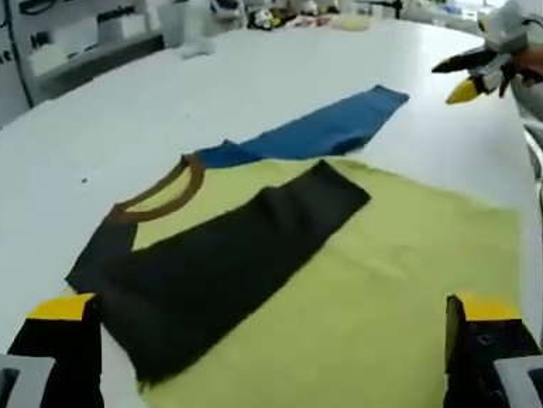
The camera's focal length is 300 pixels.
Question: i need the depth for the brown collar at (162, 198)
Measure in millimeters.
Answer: 350mm

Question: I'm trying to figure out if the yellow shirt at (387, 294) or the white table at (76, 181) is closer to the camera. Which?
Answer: The yellow shirt

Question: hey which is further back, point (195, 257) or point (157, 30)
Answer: Point (157, 30)

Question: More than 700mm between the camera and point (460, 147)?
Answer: No

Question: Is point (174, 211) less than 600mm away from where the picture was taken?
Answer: Yes

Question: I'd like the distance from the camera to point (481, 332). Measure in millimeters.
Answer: 74mm

